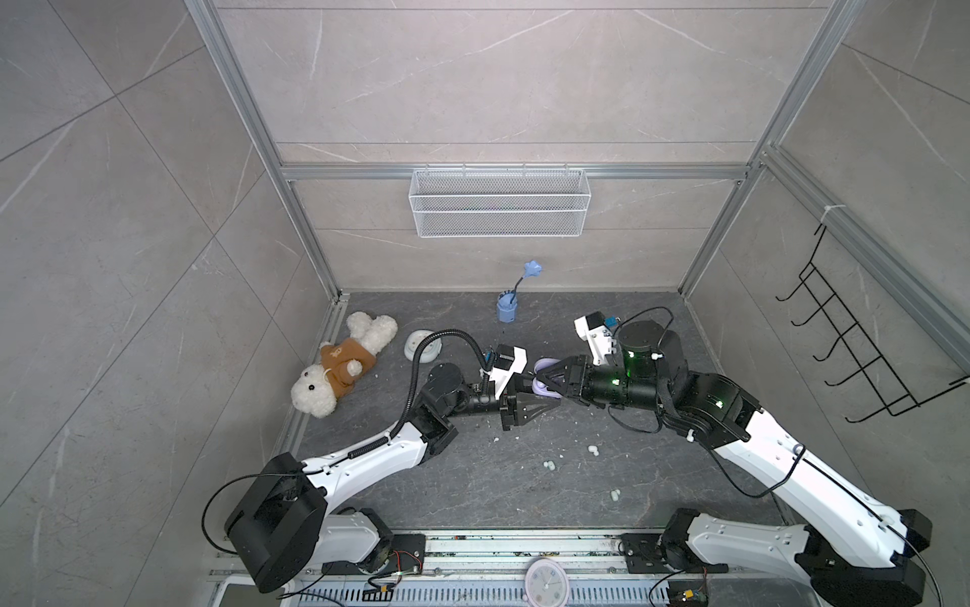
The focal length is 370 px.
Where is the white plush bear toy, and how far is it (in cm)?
(371, 335), 98.6 cm
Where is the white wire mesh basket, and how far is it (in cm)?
(468, 208), 89.9 cm
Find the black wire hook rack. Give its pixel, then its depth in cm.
(829, 308), 74.0 cm
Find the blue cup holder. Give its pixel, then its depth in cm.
(507, 300), 108.8 cm
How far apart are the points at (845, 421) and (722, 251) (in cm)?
60.4
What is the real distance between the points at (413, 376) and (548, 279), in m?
0.770
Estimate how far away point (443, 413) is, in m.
0.593
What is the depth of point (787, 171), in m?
0.812
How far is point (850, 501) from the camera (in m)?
0.396
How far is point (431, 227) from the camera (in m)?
0.980
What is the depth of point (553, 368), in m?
0.597
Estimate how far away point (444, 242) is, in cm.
112.1
